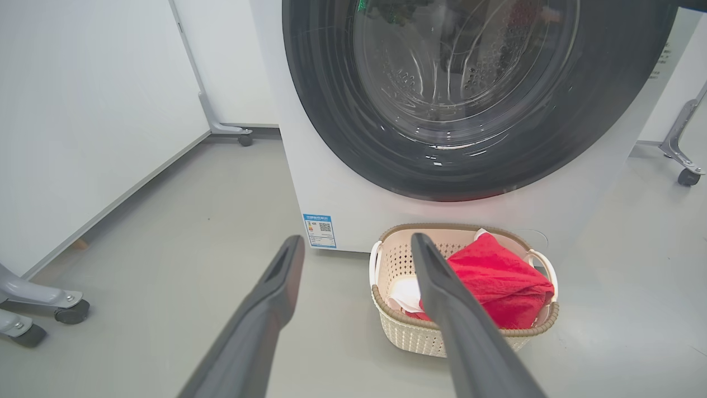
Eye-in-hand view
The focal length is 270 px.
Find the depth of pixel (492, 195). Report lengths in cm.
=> Pixel (492, 195) is at a depth of 43.5cm.
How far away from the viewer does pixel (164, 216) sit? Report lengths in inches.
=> The estimated depth of pixel (164, 216) from the camera is 31.1in.
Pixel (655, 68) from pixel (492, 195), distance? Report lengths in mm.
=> The segment joining pixel (655, 68) and pixel (492, 195) has a length of 250mm.
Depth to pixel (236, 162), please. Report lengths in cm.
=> Pixel (236, 162) lies at roughly 102.2cm from the camera.
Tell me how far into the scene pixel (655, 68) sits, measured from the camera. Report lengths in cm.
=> Pixel (655, 68) is at a depth of 32.5cm.
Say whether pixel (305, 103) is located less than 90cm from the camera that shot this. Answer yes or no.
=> yes
